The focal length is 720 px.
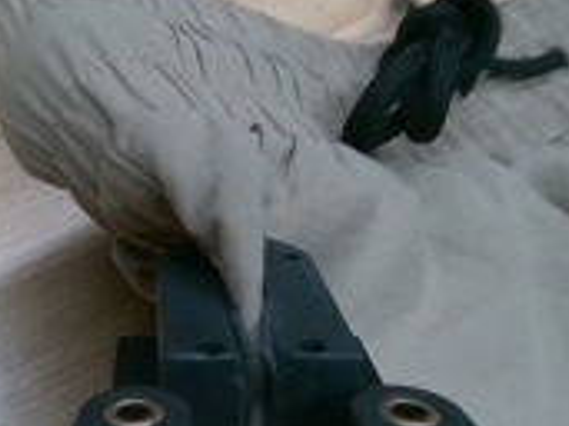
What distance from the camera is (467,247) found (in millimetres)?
204

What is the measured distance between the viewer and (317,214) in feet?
0.563

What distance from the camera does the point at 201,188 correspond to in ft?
0.331

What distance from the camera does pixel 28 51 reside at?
0.112 metres

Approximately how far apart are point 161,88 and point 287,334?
51 millimetres

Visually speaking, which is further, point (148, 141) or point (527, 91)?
point (527, 91)

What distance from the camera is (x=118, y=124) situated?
107mm

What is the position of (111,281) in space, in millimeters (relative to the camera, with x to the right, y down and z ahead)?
(-41, 16, 166)

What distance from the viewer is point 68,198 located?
174 millimetres

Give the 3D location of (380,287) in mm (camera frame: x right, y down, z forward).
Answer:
(23, 19, 183)

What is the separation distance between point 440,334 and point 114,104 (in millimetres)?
111

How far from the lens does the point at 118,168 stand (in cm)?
10.6

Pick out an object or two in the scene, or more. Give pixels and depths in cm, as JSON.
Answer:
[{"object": "black drawstring knot", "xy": [430, 58], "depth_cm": 20.7}]

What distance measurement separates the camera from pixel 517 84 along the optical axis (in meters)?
0.249

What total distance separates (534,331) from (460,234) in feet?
0.101

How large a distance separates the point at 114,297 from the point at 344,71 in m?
0.100

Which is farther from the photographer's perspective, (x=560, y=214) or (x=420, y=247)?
(x=560, y=214)
